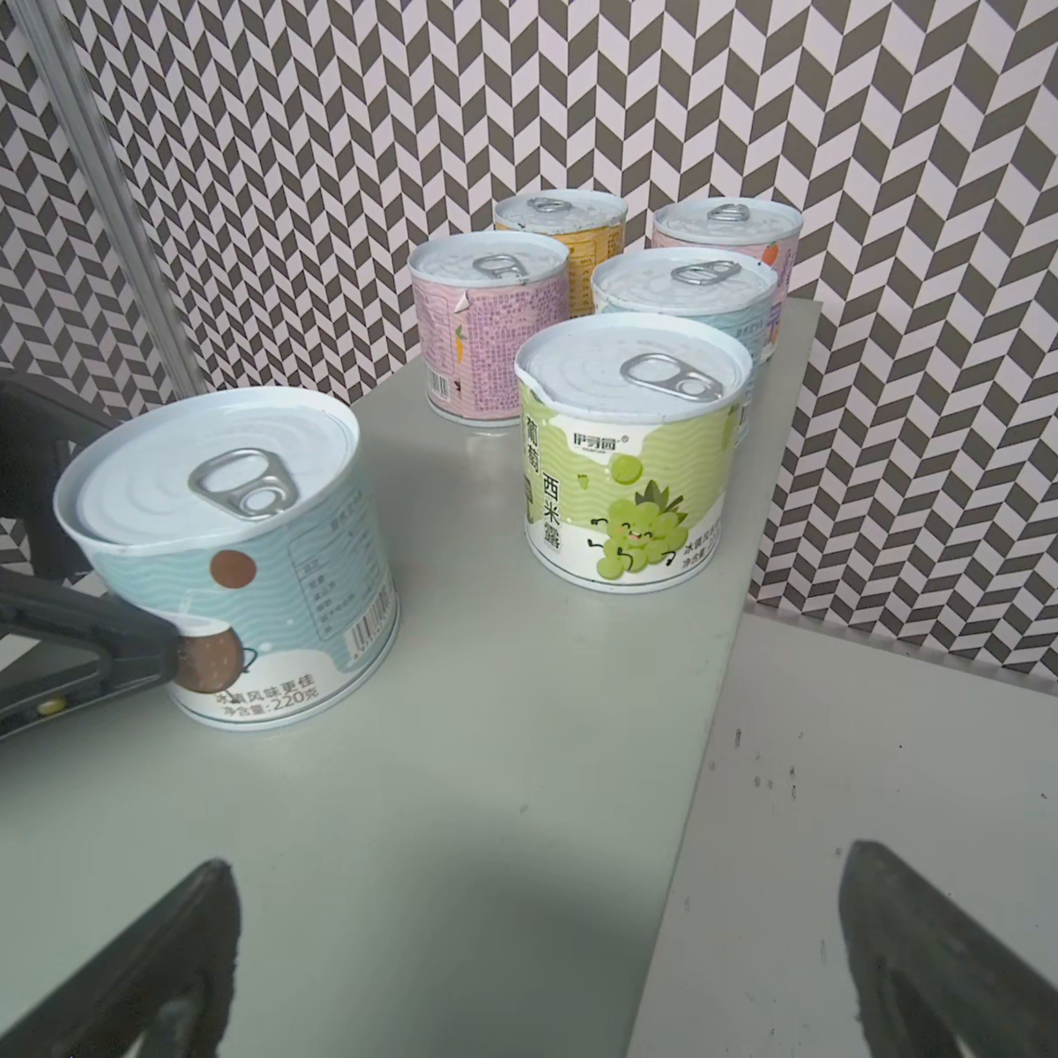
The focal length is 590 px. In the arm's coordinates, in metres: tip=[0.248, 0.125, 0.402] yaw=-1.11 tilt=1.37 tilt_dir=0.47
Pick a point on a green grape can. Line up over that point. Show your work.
Green grape can: at (632, 383)
Spot straight below the gripper: (502, 989)
Gap right in the picture: about 0.043 m
Gap up in the picture: about 0.127 m
Picture right, in the arm's axes = (cos(yaw), sin(yaw)) = (cos(-1.11), sin(-1.11)) = (0.445, -0.896)
Picture up, in the arm's axes = (-sin(yaw), cos(yaw)) = (0.896, 0.445)
Move = gap right * picture right + gap up * picture up = 0.043 * (0.445, -0.896) + 0.127 * (0.896, 0.445) = (0.133, 0.018) m
New position = tip + move = (0.248, 0.125) + (0.133, 0.018) = (0.381, 0.143) m
Length of the move = sqrt(0.133^2 + 0.018^2) = 0.134 m
Lined up to begin with (within 0.02 m)? 0.134 >= 0.02, so no
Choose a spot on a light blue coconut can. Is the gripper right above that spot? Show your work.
Light blue coconut can: at (215, 509)
Spot straight below the gripper: (502, 989)
Gap right in the picture: about -0.069 m
Gap up in the picture: about 0.079 m
Picture right, in the arm's axes = (cos(yaw), sin(yaw)) = (cos(-1.11), sin(-1.11)) = (0.445, -0.896)
Picture up, in the arm's axes = (-sin(yaw), cos(yaw)) = (0.896, 0.445)
Move = gap right * picture right + gap up * picture up = -0.069 * (0.445, -0.896) + 0.079 * (0.896, 0.445) = (0.040, 0.097) m
New position = tip + move = (0.248, 0.125) + (0.040, 0.097) = (0.288, 0.222) m
Length of the move = sqrt(0.040^2 + 0.097^2) = 0.105 m
Lined up (within 0.02 m)? 0.105 >= 0.02, so no
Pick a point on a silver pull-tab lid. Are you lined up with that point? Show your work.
Silver pull-tab lid: at (268, 494)
Spot straight below the gripper: (502, 989)
Gap right in the picture: about -0.057 m
Gap up in the picture: about 0.087 m
Picture right, in the arm's axes = (cos(yaw), sin(yaw)) = (cos(-1.11), sin(-1.11)) = (0.445, -0.896)
Picture up, in the arm's axes = (-sin(yaw), cos(yaw)) = (0.896, 0.445)
Move = gap right * picture right + gap up * picture up = -0.057 * (0.445, -0.896) + 0.087 * (0.896, 0.445) = (0.053, 0.090) m
New position = tip + move = (0.248, 0.125) + (0.053, 0.090) = (0.301, 0.215) m
Length of the move = sqrt(0.053^2 + 0.090^2) = 0.104 m
Lined up (within 0.02 m)? 0.104 >= 0.02, so no
